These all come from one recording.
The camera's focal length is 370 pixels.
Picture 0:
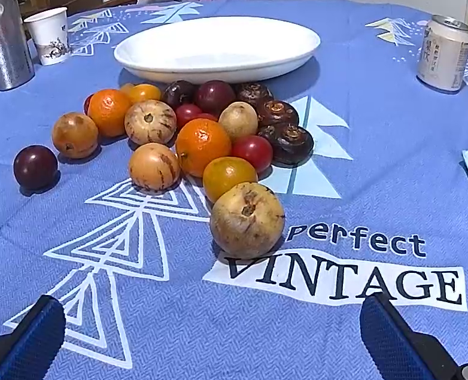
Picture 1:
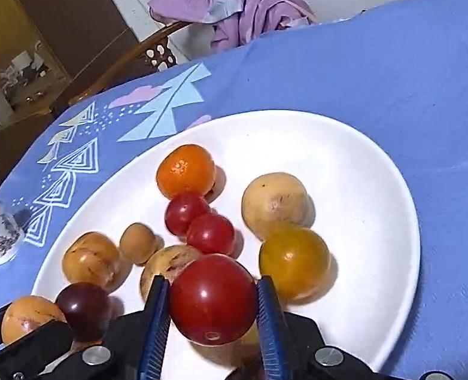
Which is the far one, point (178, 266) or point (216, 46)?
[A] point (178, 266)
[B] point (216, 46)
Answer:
[B]
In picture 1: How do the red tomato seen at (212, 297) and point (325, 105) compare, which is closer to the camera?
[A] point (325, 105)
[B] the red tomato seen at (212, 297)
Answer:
[B]
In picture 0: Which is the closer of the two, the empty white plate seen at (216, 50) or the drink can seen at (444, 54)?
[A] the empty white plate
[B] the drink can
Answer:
[B]
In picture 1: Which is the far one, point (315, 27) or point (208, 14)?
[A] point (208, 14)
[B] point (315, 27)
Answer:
[A]
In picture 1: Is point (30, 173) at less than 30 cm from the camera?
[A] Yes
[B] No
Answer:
[B]
